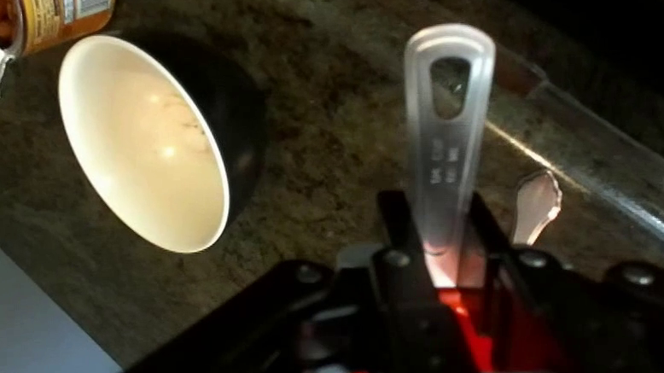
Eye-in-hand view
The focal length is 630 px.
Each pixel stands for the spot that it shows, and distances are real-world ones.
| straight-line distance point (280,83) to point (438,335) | 24 cm. |
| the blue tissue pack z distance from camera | Blue tissue pack not visible. |
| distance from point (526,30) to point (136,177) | 26 cm. |
